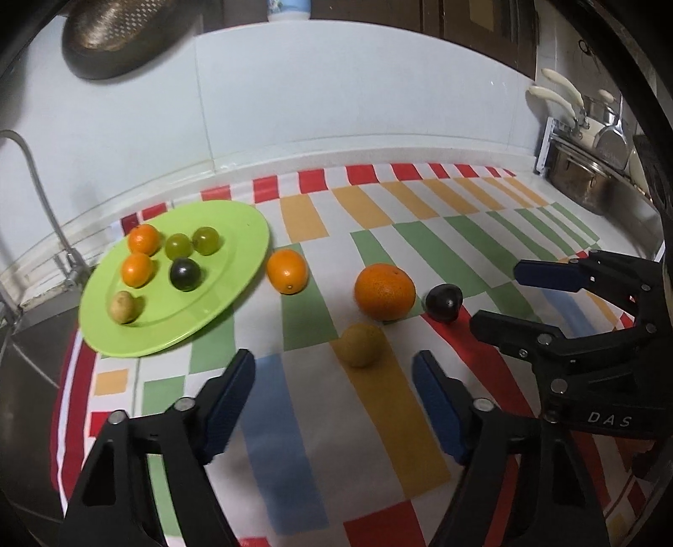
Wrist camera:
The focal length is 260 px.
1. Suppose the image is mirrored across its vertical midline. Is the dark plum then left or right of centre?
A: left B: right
A
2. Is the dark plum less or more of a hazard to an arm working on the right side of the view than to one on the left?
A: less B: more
B
